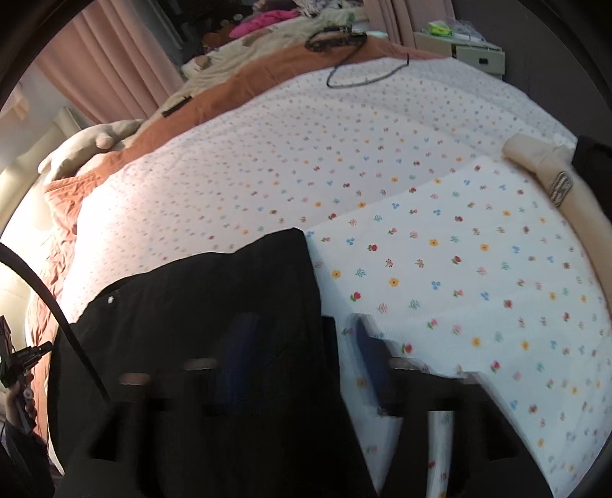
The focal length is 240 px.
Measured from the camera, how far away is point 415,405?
0.178ft
